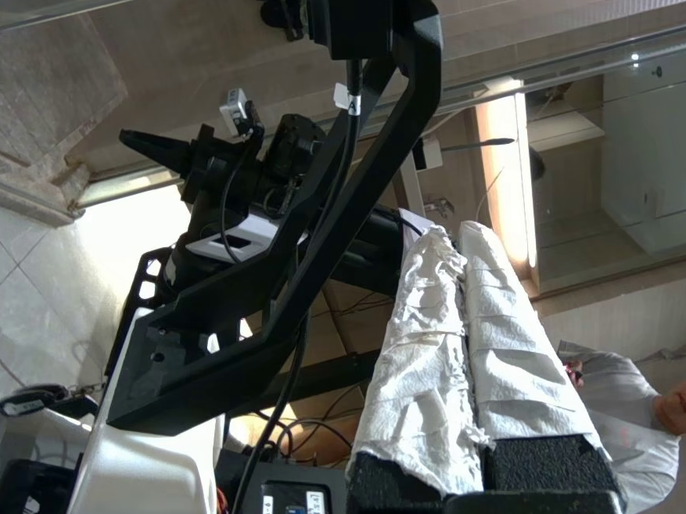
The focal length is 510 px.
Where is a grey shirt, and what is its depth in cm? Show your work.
Position in the image: (618, 393)
Edge pixels: (600, 352), (662, 499)
Size in pixels = sqrt((662 - 600)^2 + (499 - 352)^2) = 160 px
Physical size: about 41.5 cm
Distance = focal length * physical size / size in pixels = 510 * 41.5 / 160 = 132.3 cm
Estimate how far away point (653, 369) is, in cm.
212.7
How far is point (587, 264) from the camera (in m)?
2.060
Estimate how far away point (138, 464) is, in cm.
30.7
